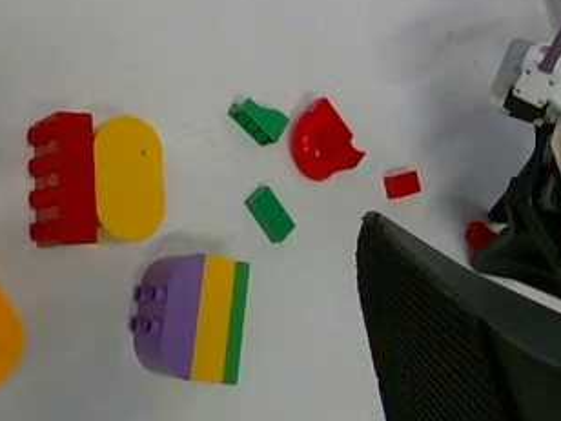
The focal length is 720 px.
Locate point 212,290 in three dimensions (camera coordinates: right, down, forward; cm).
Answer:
(-3.6, 4.1, 37.5)

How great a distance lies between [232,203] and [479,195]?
0.772ft

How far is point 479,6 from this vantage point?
0.60m

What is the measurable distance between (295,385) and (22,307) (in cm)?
17.8

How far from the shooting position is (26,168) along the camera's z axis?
13.66 inches

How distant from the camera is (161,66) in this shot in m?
0.40

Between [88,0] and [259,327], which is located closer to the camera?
[88,0]

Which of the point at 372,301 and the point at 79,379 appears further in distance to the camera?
the point at 79,379

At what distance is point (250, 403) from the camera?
0.42 metres

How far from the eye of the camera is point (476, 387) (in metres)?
0.09

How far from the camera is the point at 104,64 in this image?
0.38 meters

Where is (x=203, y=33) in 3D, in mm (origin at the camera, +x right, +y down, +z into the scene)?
(-47, -107, 423)

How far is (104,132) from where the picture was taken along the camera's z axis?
1.129ft

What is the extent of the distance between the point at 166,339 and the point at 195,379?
26 millimetres

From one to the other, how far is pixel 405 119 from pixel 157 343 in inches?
10.40

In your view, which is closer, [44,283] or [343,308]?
[44,283]

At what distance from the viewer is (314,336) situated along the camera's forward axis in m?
0.46

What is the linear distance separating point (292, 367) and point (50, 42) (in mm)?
237

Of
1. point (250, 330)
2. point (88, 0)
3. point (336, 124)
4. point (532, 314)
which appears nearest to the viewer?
point (532, 314)

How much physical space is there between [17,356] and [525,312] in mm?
284

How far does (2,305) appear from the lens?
12.76 inches

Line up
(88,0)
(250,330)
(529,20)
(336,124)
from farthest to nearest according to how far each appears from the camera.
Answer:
(529,20) > (336,124) > (250,330) > (88,0)

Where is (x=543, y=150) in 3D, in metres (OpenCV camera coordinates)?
(0.157, -0.037, 0.449)
